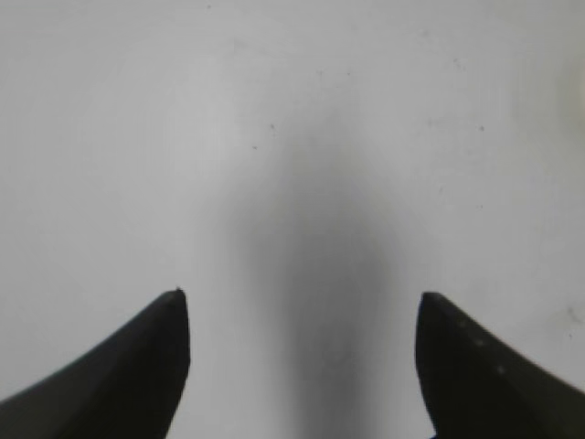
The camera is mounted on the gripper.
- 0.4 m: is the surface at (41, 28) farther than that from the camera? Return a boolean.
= false
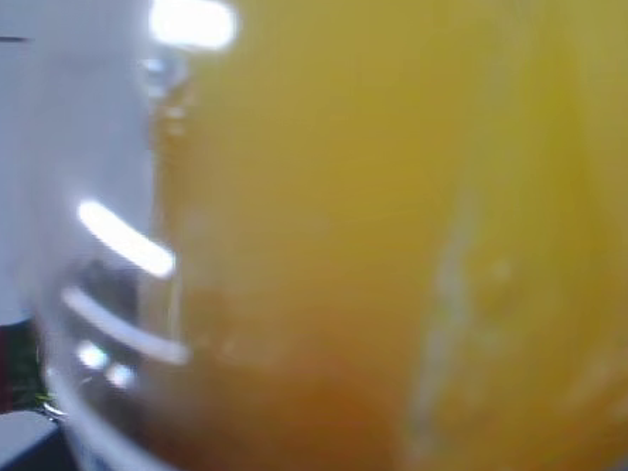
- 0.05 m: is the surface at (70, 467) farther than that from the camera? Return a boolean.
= true
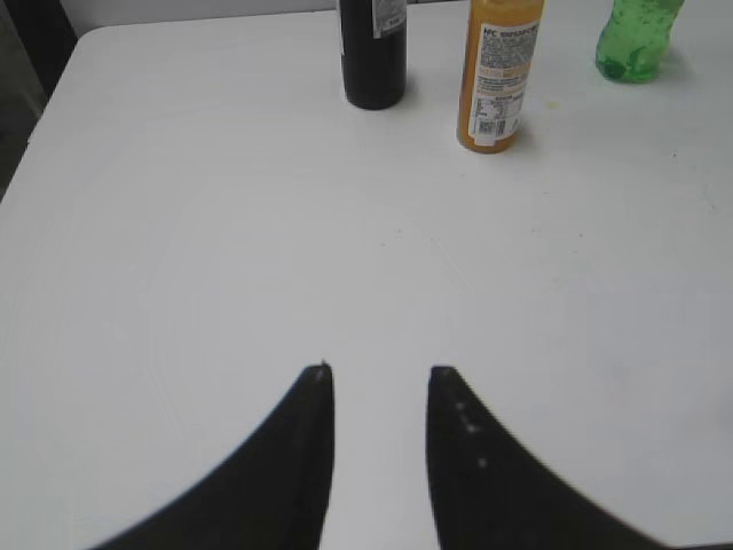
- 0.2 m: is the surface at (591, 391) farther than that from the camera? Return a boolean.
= true
